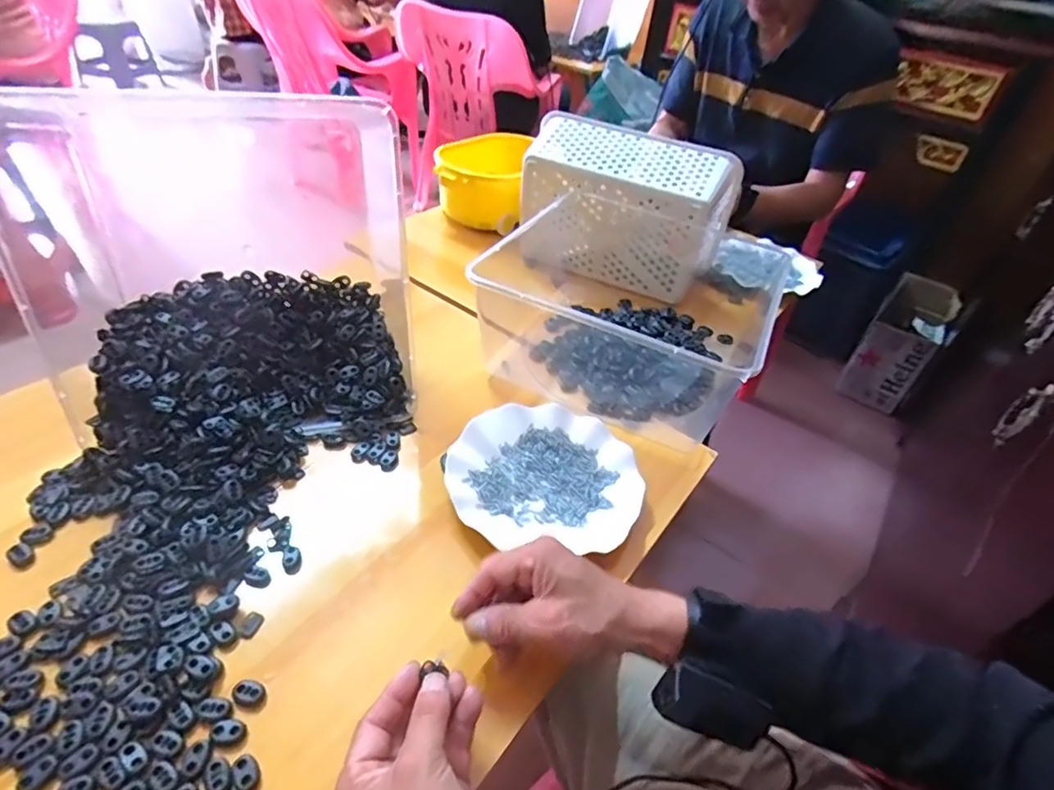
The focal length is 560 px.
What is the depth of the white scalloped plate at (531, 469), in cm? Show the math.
Endpoints: (443, 478), (644, 479)
Physical size: about 19.5 cm
Size in pixels = sqrt((644 - 443)^2 + (479 - 478)^2) = 201 px
Distance from the camera = focal length * physical size / size in pixels = 560 * 19.5 / 201 = 54.3 cm
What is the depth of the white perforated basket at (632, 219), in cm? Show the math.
Endpoints: (521, 170), (725, 231)
Physical size: about 31.5 cm
Size in pixels = sqrt((725 - 521)^2 + (231 - 170)^2) = 213 px
Distance from the camera = focal length * physical size / size in pixels = 560 * 31.5 / 213 = 82.8 cm
